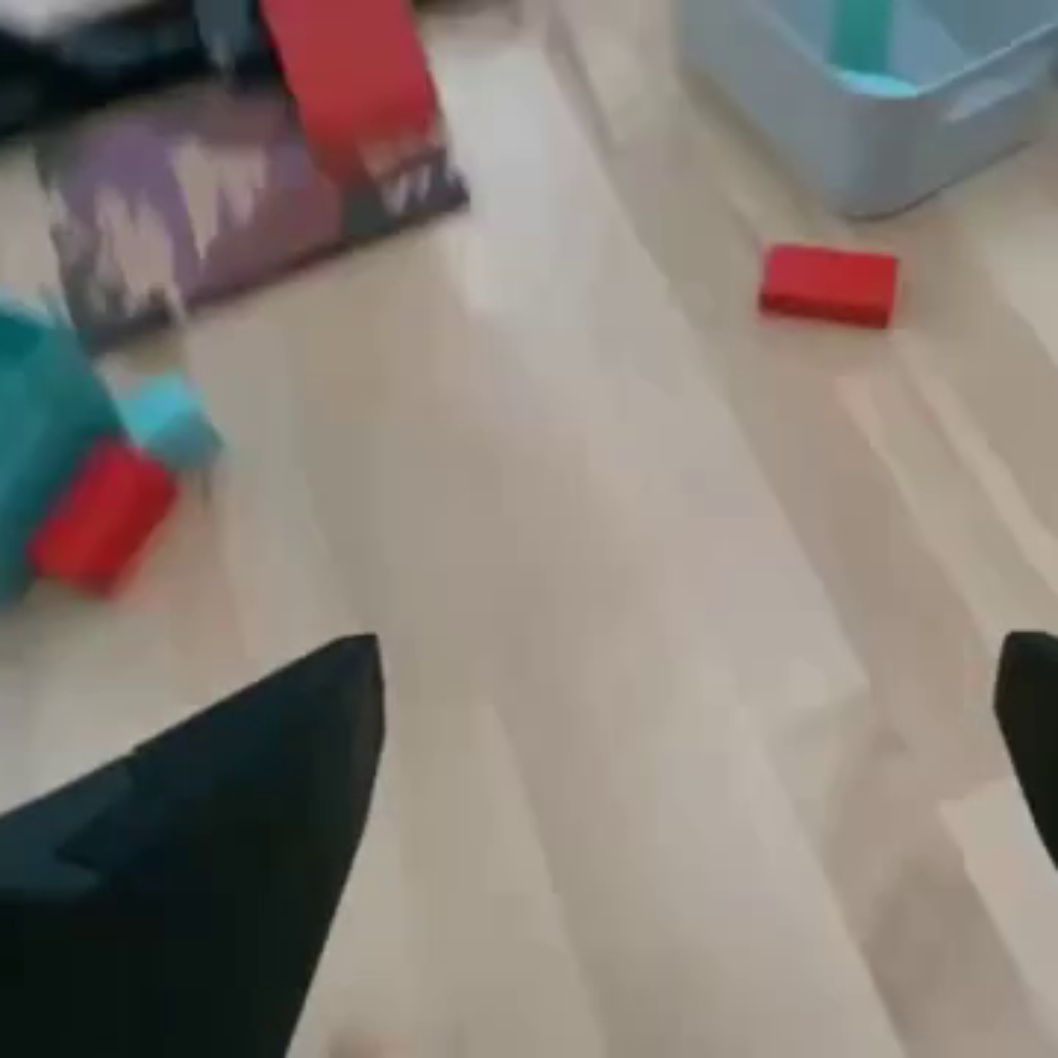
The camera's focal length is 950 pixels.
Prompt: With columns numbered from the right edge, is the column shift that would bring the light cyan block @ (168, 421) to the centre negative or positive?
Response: negative

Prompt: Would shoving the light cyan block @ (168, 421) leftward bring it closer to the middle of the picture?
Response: no

